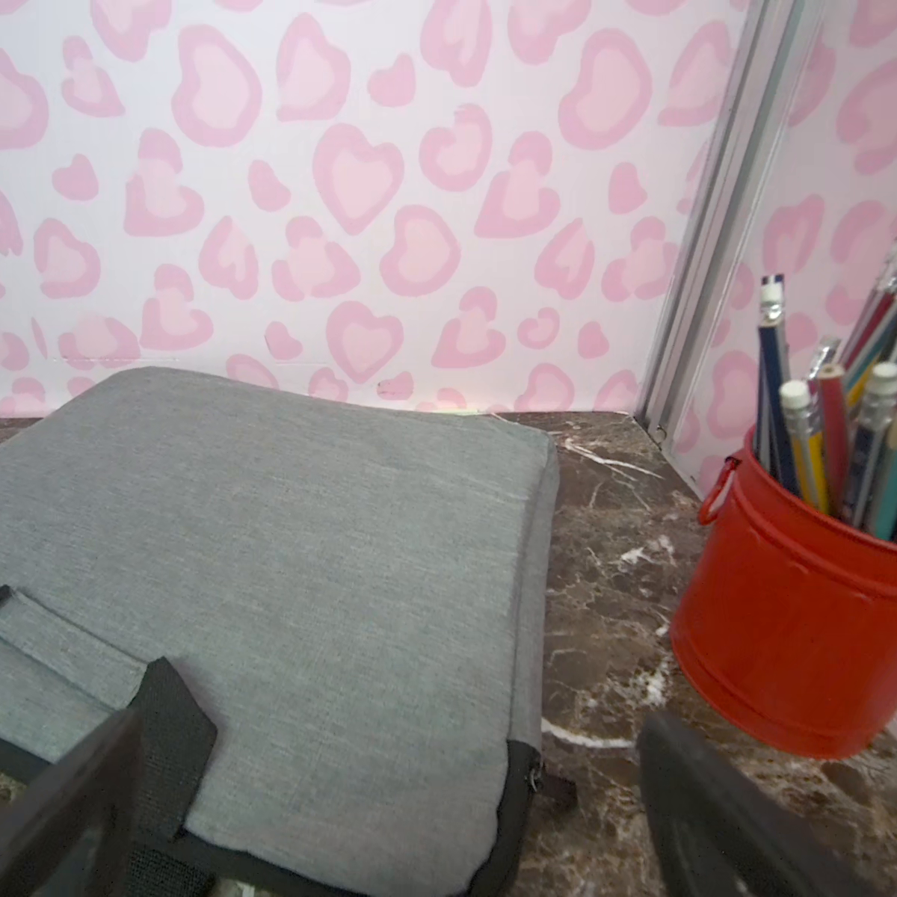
lateral correction for the grey laptop bag @ (247, 562) ... Left.
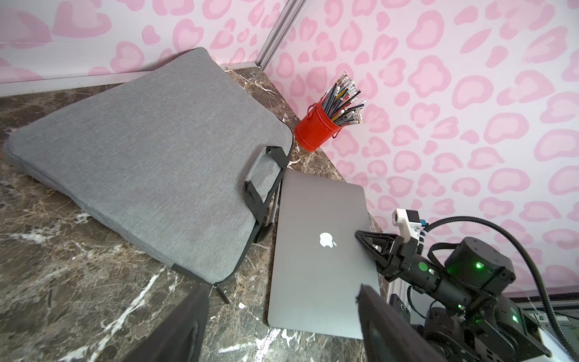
lateral correction for the grey fabric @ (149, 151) ... Left.
